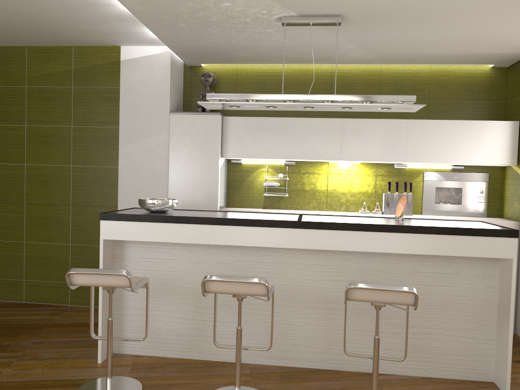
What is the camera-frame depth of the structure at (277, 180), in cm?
495.5
